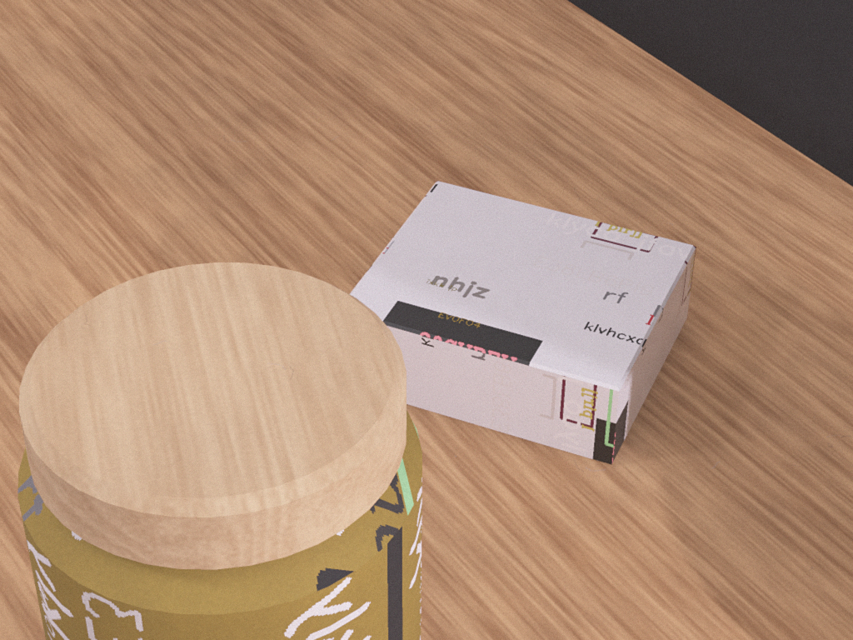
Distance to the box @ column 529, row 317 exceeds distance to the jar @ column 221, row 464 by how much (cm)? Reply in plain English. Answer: 22.7 centimetres farther.
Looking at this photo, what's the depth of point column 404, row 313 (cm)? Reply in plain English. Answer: It's roughly 48.5 centimetres from the lens.
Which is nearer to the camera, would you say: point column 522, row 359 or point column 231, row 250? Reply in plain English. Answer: Point column 522, row 359, I think.
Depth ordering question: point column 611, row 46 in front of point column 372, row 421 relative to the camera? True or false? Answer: false
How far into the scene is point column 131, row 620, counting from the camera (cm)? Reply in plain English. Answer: The camera is 26.5 centimetres from point column 131, row 620.
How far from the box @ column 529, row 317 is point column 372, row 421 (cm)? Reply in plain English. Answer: Estimated: 22.3 centimetres.
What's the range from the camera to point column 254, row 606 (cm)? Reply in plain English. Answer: Approximately 26.2 centimetres.
